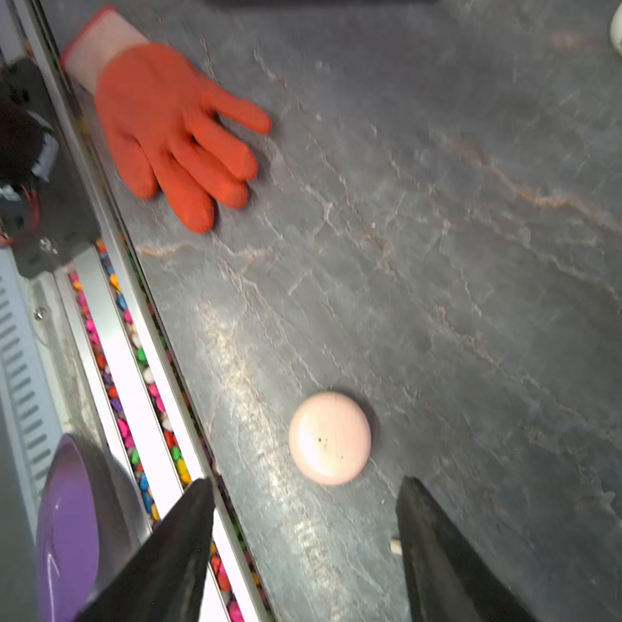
camera to the pink case distance pls
(A) 9 centimetres
(B) 20 centimetres
Answer:
B
Can I get the width of the pink case?
(A) 5 centimetres
(B) 2 centimetres
(C) 11 centimetres
Answer:
A
How far does the camera sit from the orange glove?
(A) 12 centimetres
(B) 26 centimetres
Answer:
B
